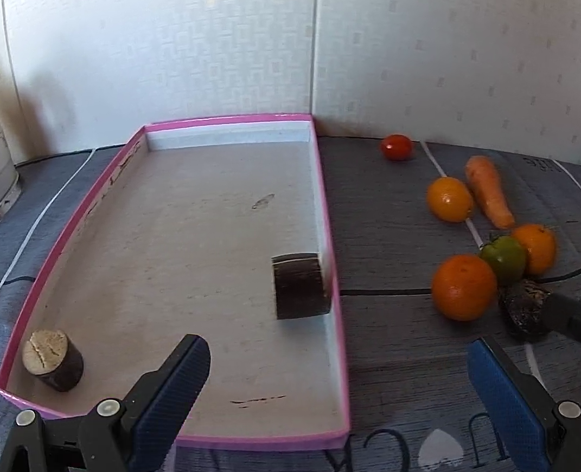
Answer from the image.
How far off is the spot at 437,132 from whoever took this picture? 33.5 cm
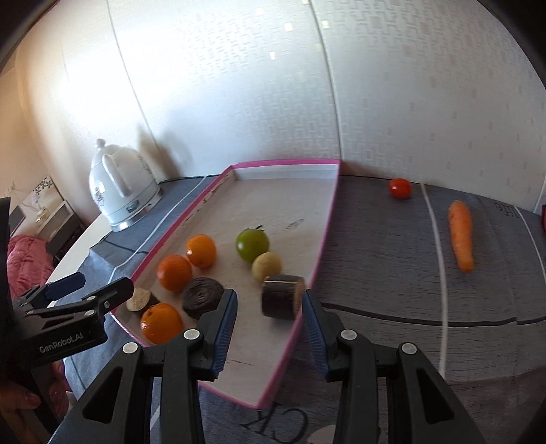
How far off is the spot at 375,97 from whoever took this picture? 19.0 cm
